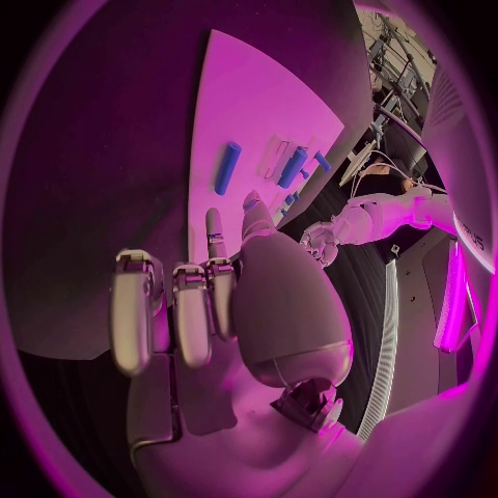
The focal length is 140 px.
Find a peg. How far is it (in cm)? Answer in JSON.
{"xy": [227, 168], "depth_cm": 13.3}
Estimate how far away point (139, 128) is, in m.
0.07
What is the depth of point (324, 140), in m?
0.24
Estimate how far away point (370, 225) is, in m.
0.29
